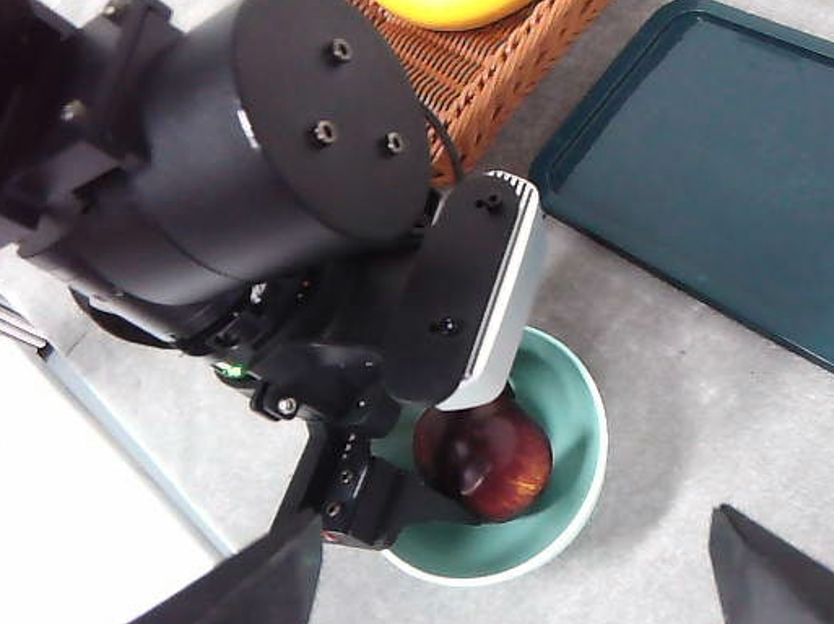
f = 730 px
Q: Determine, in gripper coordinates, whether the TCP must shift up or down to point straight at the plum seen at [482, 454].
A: down
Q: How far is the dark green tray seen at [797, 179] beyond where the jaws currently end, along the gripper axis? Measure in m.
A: ~0.285 m
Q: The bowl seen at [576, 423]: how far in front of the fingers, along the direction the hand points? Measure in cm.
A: ~19.6 cm
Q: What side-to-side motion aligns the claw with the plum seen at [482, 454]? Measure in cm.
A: left 1.5 cm
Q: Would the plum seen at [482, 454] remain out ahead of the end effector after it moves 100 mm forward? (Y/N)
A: Y
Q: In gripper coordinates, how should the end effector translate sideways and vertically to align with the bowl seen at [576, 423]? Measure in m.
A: right 0.027 m / down 0.078 m
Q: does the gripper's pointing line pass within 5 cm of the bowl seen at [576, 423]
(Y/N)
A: N
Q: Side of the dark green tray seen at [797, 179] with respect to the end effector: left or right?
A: right
